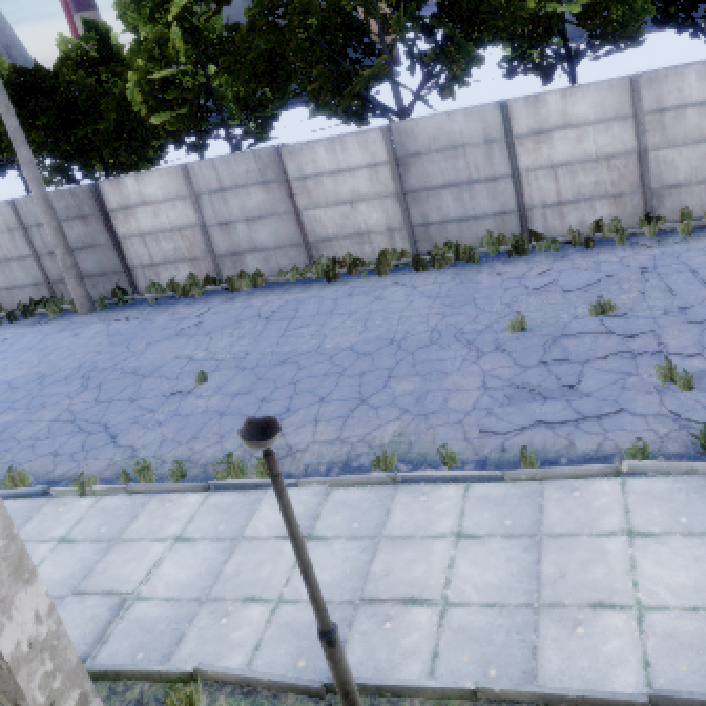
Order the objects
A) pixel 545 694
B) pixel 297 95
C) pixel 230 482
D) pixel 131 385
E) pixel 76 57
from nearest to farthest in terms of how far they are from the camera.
pixel 545 694, pixel 230 482, pixel 131 385, pixel 297 95, pixel 76 57

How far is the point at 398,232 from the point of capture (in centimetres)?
1785

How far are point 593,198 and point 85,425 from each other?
12553mm

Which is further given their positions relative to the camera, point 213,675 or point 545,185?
point 545,185

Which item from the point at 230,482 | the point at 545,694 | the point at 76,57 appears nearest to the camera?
the point at 545,694

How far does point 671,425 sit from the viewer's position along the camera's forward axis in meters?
9.25

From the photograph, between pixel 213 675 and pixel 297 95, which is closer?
pixel 213 675

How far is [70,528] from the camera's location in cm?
1094

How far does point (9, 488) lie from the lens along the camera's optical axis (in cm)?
1241

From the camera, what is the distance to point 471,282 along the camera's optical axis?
15624 millimetres

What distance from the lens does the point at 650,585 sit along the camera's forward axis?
717 centimetres

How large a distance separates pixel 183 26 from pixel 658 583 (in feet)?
68.5

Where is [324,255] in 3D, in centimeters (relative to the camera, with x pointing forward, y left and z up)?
(1884, 77, 287)

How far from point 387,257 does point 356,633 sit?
464 inches

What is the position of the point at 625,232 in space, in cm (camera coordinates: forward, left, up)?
(1530, -646, 292)

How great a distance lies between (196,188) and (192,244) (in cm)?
179

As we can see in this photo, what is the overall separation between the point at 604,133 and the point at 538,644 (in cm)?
1224

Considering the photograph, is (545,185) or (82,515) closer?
(82,515)

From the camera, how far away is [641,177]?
15.4 m

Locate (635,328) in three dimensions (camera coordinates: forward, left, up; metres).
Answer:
(11.68, -5.03, 0.49)

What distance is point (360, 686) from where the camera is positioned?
699 centimetres

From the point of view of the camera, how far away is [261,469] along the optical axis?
35.1ft

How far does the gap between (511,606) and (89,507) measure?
22.9 ft
